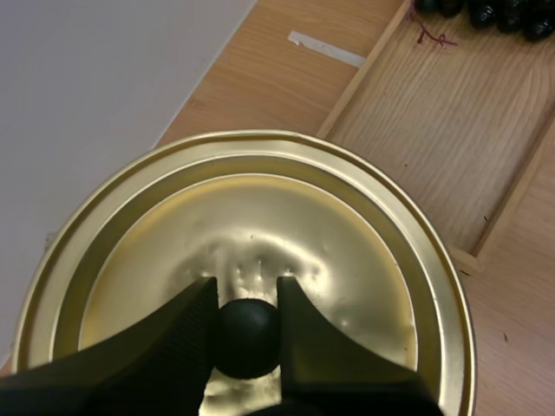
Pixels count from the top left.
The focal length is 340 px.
What's the length of the vector from point (x=497, y=172) to point (x=417, y=53)? (Unit: inches)
=> 5.0
Which sits closer to the camera, point (x=121, y=307) or point (x=417, y=53), in this frame?
=> point (x=121, y=307)
How far away from the viewer does point (x=284, y=230) sit? (Unit: inches)
=> 5.8
What's the spatial distance between point (x=487, y=291) and point (x=419, y=279)? (Unit: inches)
=> 6.2
Which has more distance from the camera: point (x=487, y=291) or point (x=419, y=279)?
=> point (x=487, y=291)
Looking at this photo, is point (x=92, y=355) farther from the camera than point (x=497, y=172)? Answer yes or no.
=> no
Tell me the distance between point (x=284, y=230) and point (x=92, y=355). (Unit: inches)
=> 3.6
